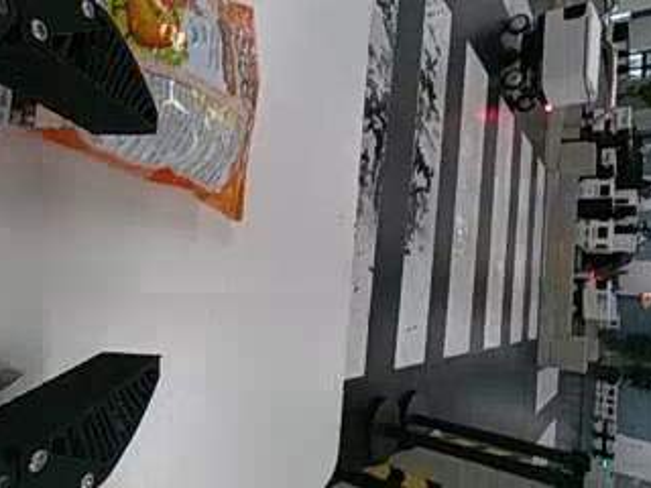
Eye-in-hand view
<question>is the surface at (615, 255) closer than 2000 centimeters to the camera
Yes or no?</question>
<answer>yes</answer>
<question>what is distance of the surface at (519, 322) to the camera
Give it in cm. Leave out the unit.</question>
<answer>478.0</answer>
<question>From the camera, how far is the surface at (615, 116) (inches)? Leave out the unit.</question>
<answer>307.9</answer>
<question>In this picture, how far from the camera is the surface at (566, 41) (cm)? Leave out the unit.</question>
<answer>367.3</answer>
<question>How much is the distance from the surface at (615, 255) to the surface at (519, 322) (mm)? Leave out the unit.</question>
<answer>5413</answer>
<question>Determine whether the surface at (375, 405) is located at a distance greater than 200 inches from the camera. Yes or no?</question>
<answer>no</answer>
